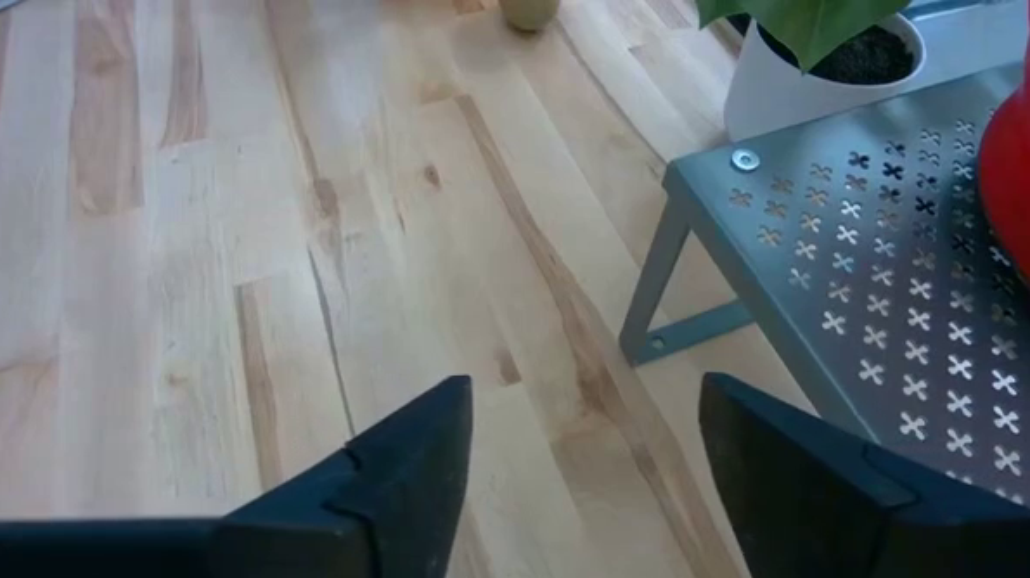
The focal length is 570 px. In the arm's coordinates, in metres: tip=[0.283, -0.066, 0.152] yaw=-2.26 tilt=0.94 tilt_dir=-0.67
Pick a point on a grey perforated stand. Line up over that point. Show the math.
Grey perforated stand: at (861, 260)
Spot straight below the gripper: (576, 557)
Gap right in the picture: about 0.082 m
Gap up in the picture: about 0.060 m
Picture right, in the arm's axes = (cos(yaw), sin(yaw)) = (cos(-2.26), sin(-2.26)) = (-0.636, -0.772)
Picture up, in the arm's axes = (-sin(yaw), cos(yaw)) = (0.772, -0.636)
Move = gap right * picture right + gap up * picture up = 0.082 * (-0.636, -0.772) + 0.060 * (0.772, -0.636) = (-0.006, -0.101) m
Target = tip + move = (0.283, -0.066) + (-0.006, -0.101) = (0.277, -0.167) m
Distance to move = sqrt((-0.006)^2 + (-0.101)^2) = 0.101 m
Lined up already (within 0.02 m)? 0.101 >= 0.02, so no
